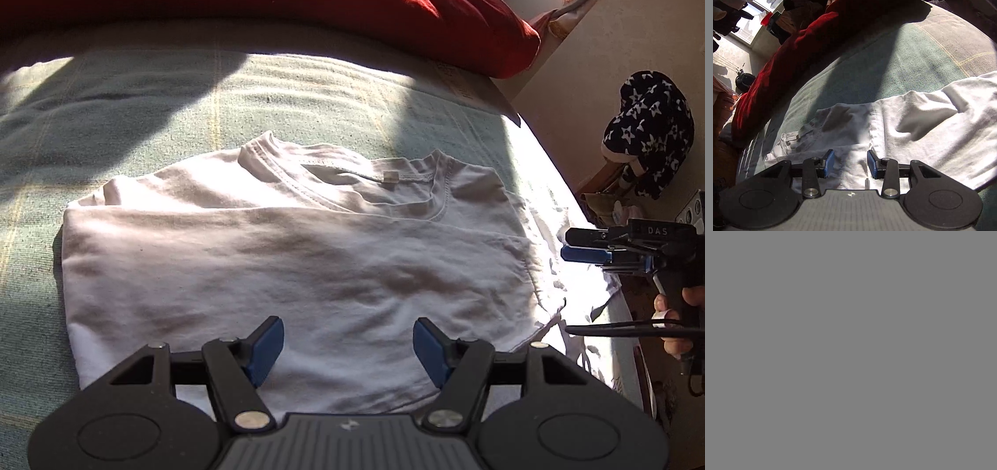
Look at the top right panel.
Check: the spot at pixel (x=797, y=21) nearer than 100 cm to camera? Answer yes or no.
Yes
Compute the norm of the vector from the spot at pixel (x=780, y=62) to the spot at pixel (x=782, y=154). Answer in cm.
Straight line: 38.5 cm.
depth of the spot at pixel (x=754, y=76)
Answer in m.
The spot at pixel (x=754, y=76) sits about 1.637 m away.
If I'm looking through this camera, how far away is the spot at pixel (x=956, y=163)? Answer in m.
0.118 m from the camera.
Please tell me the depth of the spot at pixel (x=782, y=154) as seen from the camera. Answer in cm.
I'd say 33.9 cm.
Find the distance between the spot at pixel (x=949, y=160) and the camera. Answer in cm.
The depth is 12.4 cm.
